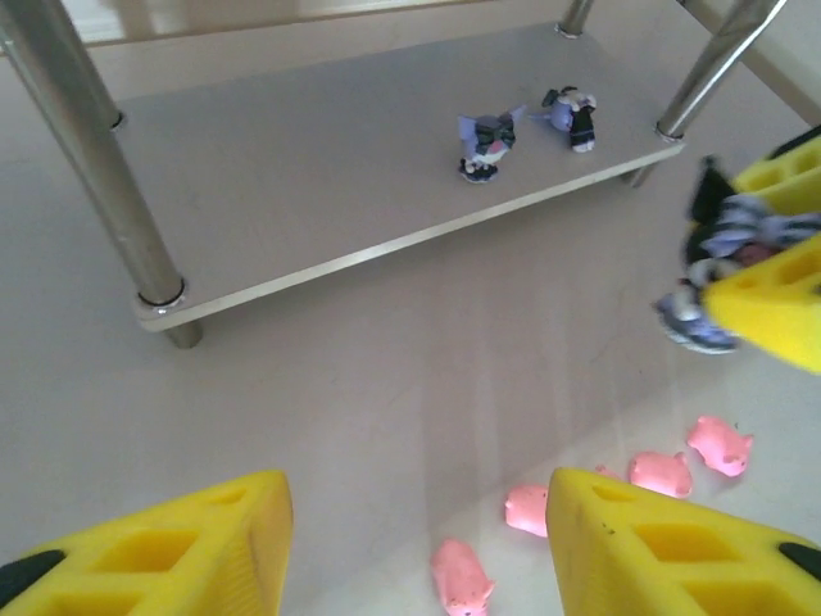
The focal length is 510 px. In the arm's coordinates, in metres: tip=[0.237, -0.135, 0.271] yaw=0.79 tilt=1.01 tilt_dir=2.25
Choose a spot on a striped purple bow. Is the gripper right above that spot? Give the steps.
Striped purple bow: at (742, 223)
Spot straight below the gripper: (349, 580)
Gap right in the image ≈ 0.104 m
Gap up in the image ≈ 0.084 m
Image right, in the arm's axes = (cos(yaw), sin(yaw)) = (cos(0.79), sin(0.79)) = (0.704, 0.710)
Image up, in the arm's axes = (-sin(yaw), cos(yaw)) = (-0.710, 0.704)
Move = gap right × image right + gap up × image up = 0.104 × (0.704, 0.710) + 0.084 × (-0.710, 0.704) = (0.014, 0.133) m
Target = tip + move = (0.237, -0.135) + (0.014, 0.133) = (0.251, -0.002) m
Distance to move = √(0.014² + 0.133²) = 0.134 m
Lined up (within 0.02 m)? 0.134 ≥ 0.02, so no
